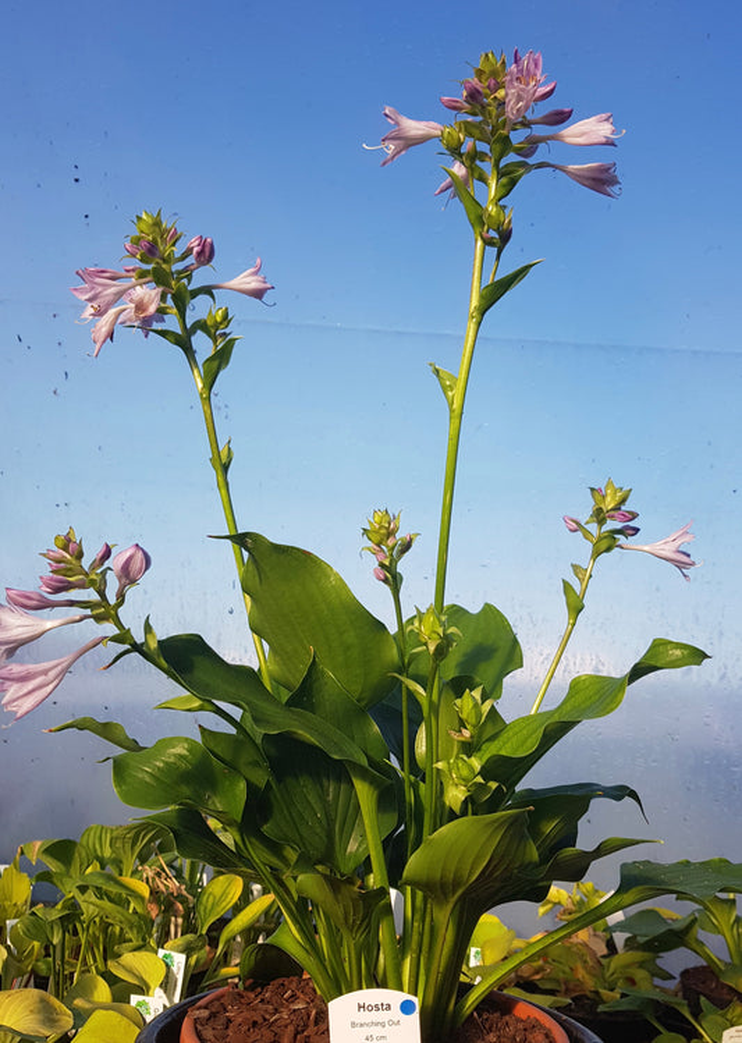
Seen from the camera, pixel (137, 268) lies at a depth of 78.2 centimetres.
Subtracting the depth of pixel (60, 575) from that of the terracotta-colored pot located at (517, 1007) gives 10.9 centimetres.
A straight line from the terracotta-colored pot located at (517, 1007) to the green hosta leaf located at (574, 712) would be 19.4 centimetres long.
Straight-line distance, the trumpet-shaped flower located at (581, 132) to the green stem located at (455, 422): 16.9 centimetres.
